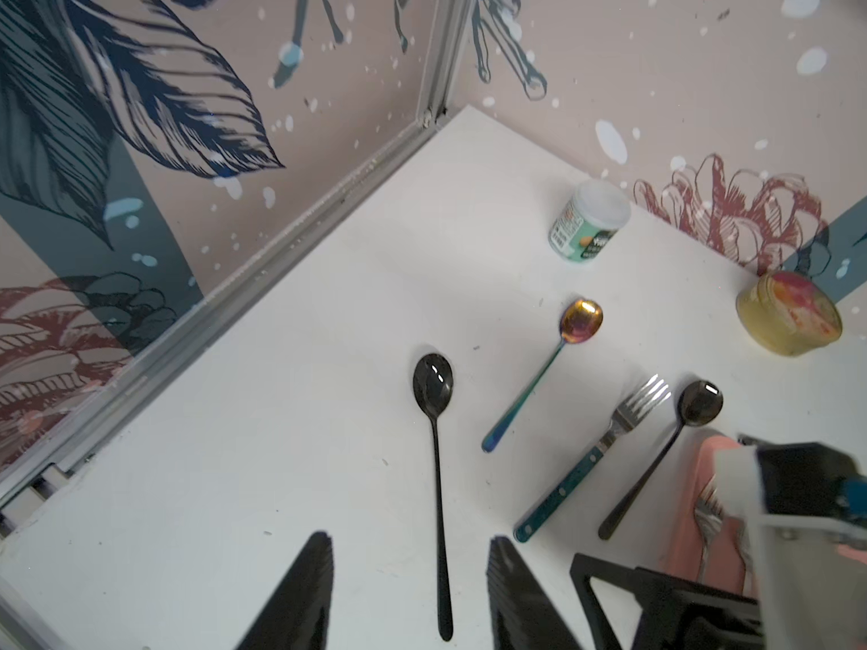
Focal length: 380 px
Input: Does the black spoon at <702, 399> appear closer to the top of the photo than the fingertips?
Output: Yes.
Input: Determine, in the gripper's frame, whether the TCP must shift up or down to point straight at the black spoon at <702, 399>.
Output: Down.
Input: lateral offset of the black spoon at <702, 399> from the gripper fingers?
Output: Right 306mm.
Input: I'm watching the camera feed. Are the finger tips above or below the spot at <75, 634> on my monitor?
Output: Above.
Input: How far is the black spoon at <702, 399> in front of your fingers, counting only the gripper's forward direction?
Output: Approximately 269mm.
